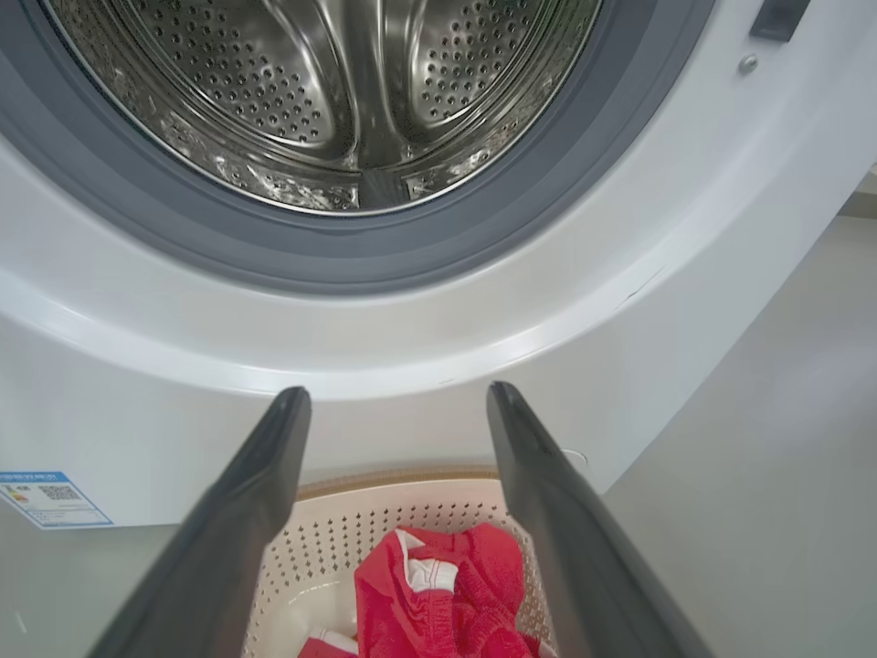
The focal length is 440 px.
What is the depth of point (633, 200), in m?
0.26
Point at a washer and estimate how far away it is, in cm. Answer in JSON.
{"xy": [363, 295], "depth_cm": 30.0}
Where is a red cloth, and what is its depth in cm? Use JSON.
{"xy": [424, 620], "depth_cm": 29.8}
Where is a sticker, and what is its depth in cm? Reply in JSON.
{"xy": [46, 496], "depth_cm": 36.4}
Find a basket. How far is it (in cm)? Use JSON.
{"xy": [346, 513], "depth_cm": 38.4}
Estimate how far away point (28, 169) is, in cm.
20.3
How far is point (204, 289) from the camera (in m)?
0.27
